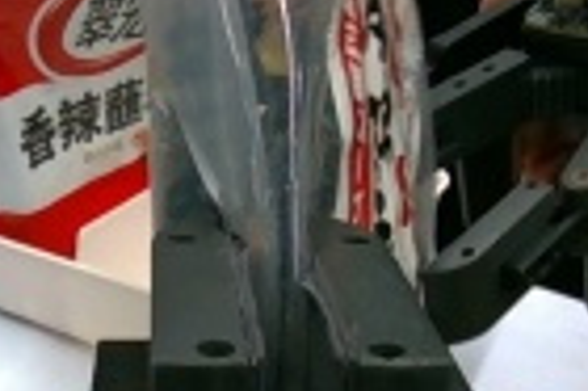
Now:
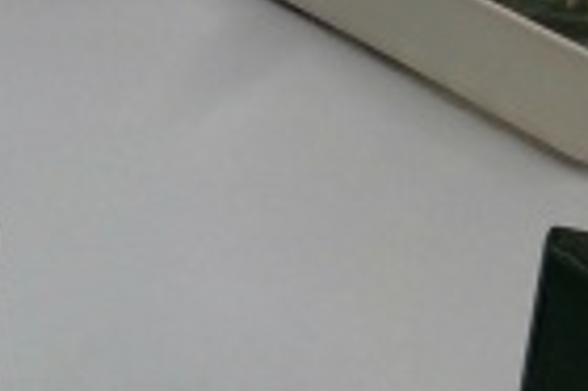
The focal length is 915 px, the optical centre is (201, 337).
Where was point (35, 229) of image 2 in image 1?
out of view
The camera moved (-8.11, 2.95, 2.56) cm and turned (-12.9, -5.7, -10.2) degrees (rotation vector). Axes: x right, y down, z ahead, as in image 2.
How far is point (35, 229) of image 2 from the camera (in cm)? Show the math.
Same point in image 1: out of view, so can't triangulate
Depth: about 31.1 cm
